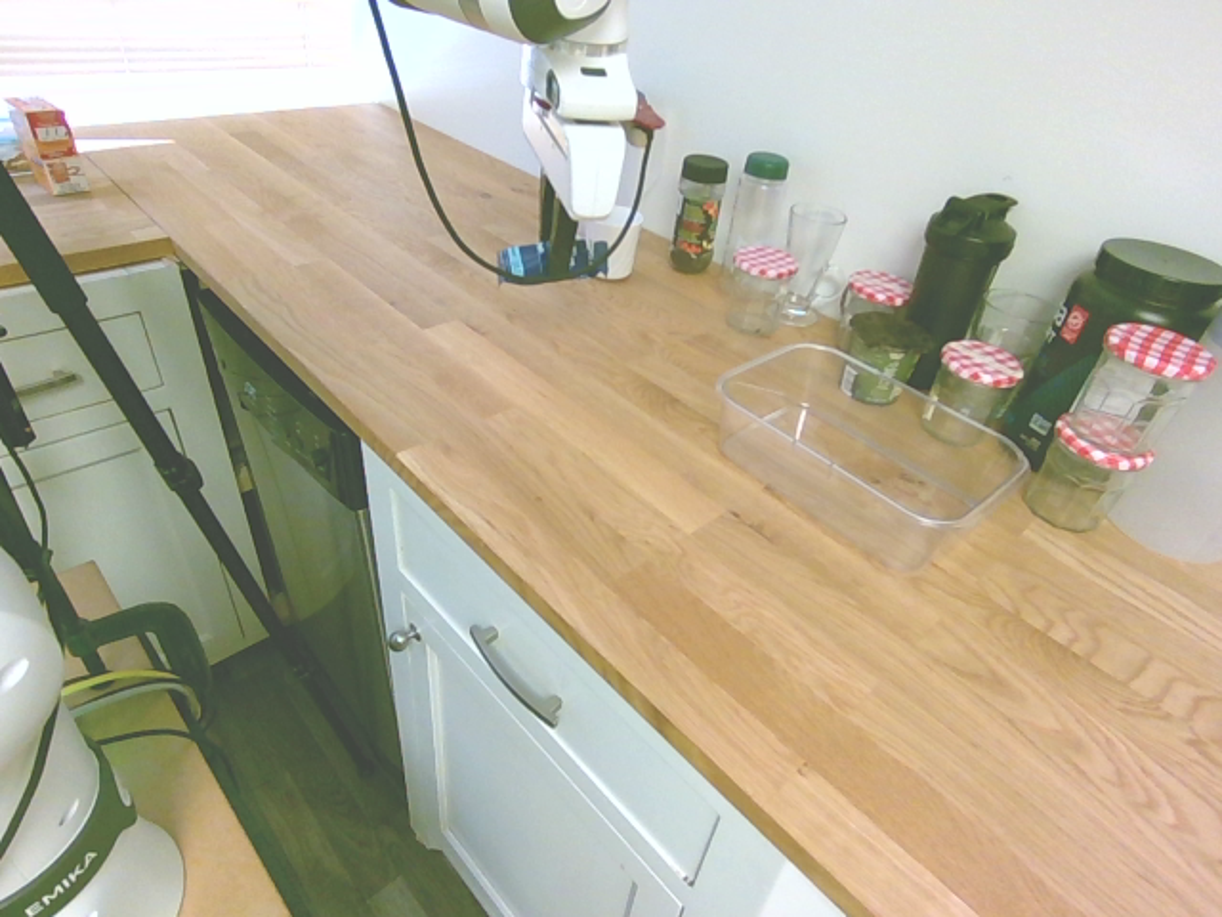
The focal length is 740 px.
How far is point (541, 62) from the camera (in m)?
0.59
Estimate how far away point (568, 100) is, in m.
0.57
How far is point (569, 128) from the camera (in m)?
0.58
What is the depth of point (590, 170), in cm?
59.8
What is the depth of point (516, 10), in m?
0.50
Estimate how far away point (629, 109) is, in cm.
58.6
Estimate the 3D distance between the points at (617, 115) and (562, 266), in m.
0.18
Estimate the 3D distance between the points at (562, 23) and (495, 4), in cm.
4.7
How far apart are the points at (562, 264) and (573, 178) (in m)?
0.14
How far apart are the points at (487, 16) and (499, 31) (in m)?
0.02
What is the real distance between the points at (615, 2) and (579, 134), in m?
0.10
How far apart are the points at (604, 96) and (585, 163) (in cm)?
5.0
